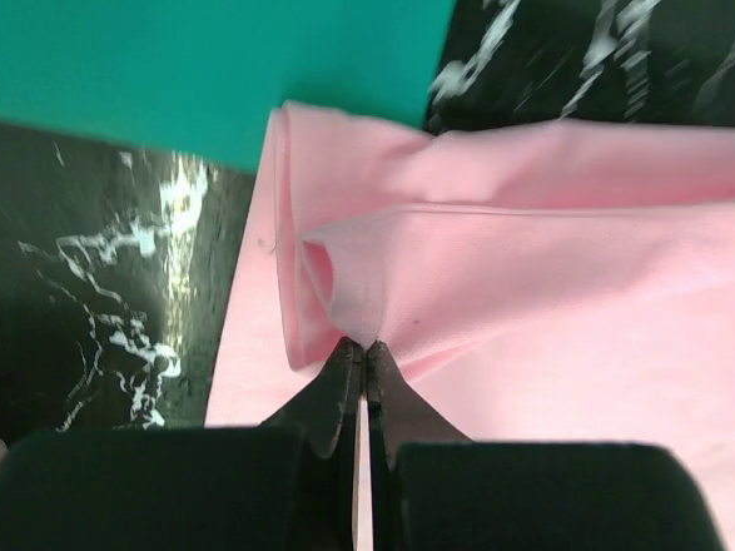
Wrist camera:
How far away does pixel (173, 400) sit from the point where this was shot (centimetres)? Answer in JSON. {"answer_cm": 21.5}
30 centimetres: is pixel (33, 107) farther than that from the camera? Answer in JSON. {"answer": false}
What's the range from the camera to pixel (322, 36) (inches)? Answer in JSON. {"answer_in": 6.1}
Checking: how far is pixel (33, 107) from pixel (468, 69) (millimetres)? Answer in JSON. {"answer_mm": 146}
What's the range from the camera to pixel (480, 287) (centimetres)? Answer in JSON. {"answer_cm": 16.9}
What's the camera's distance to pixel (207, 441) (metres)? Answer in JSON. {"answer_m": 0.034}
